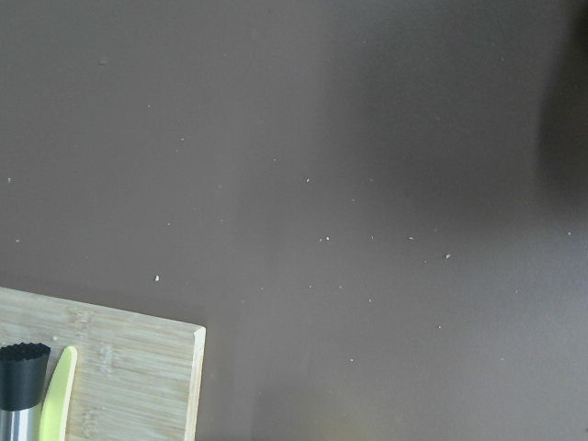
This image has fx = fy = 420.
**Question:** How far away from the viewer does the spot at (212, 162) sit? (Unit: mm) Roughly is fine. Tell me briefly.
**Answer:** Roughly 292 mm from the viewpoint.

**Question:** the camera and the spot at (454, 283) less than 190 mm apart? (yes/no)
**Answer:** no

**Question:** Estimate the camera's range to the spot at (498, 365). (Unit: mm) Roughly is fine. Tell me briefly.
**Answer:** 256 mm.

